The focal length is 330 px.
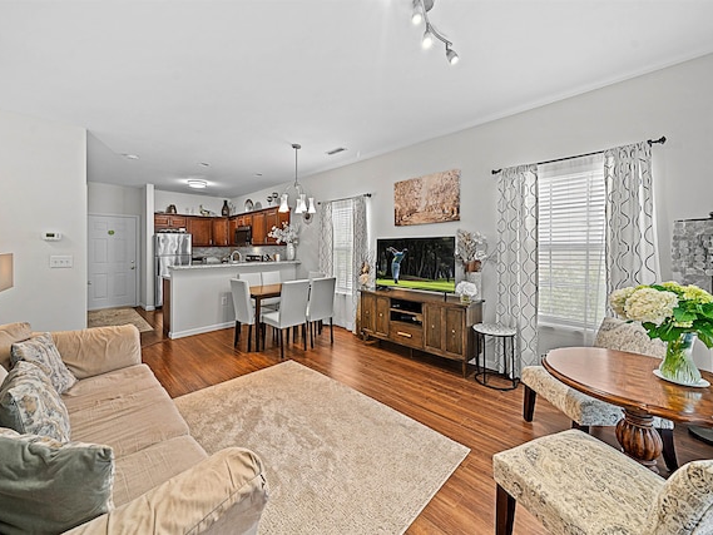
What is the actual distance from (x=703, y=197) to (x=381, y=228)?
123 inches

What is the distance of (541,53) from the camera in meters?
2.41

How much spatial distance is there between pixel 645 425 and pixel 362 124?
134 inches

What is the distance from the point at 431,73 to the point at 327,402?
2840 millimetres

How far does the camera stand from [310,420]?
252 centimetres

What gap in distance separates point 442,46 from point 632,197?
187cm

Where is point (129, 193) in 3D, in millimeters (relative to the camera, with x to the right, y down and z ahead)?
(-4923, -1601, 6856)

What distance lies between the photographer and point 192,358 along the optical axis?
3.83 m

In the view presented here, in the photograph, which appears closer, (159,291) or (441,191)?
(441,191)

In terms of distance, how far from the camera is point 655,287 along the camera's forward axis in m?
1.74

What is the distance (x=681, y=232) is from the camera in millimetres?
2509

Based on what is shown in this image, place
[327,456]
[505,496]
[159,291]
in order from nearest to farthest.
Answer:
[505,496] < [327,456] < [159,291]

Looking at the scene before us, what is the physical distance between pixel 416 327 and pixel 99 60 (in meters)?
3.76

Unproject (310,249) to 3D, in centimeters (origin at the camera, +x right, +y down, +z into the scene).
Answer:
(-88, -33, 605)

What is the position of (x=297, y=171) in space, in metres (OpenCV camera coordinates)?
(-1.04, -1.68, 5.65)

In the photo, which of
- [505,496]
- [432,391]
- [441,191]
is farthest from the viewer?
[441,191]

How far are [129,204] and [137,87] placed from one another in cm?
511

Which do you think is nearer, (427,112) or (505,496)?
(505,496)

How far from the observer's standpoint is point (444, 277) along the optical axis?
3898 millimetres

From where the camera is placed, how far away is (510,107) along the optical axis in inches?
129

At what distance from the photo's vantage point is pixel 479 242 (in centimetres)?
359

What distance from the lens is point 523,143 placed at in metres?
3.34
